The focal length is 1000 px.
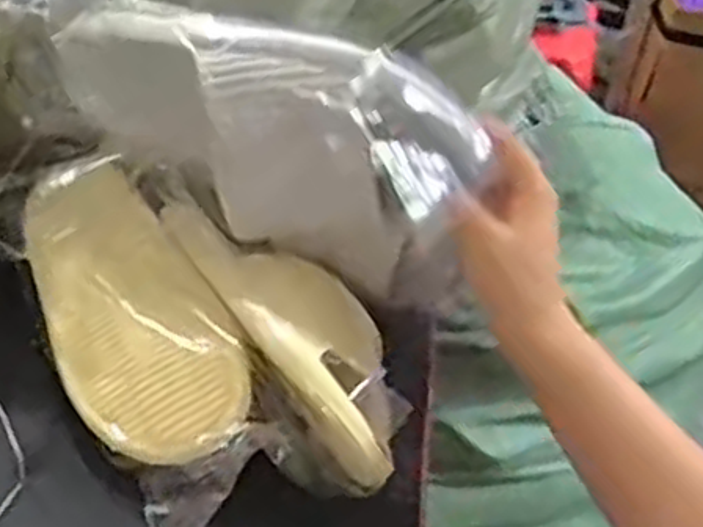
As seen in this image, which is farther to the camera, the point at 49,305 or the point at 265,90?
the point at 49,305

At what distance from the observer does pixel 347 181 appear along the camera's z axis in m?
0.540

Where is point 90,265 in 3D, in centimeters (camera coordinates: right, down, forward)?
(-16.9, 0.2, 64.6)

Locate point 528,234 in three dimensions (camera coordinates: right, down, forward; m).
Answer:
(0.094, -0.016, 0.538)

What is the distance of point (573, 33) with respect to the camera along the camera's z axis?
1.858 metres

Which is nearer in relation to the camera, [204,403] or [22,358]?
[204,403]

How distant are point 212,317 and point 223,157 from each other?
0.326 feet

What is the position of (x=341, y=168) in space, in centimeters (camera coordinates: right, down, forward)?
(-0.6, -5.0, 53.2)

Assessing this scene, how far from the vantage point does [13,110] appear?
2.136 ft

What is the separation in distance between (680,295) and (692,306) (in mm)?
51

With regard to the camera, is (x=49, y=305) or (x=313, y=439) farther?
(x=49, y=305)

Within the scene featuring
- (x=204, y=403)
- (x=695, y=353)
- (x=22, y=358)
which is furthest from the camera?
(x=695, y=353)

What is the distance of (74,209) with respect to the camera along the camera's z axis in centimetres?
67.6

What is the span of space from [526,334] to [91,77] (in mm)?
314

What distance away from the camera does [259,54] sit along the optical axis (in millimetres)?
526

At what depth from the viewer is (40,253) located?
663mm

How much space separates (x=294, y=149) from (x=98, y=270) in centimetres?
18.1

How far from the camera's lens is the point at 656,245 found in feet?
4.014

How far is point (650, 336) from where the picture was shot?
1194 mm

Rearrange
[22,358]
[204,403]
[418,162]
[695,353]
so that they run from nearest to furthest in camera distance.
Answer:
1. [418,162]
2. [204,403]
3. [22,358]
4. [695,353]

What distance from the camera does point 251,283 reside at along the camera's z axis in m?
0.601

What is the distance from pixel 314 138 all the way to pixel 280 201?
5.2 centimetres

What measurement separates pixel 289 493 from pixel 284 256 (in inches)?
5.50
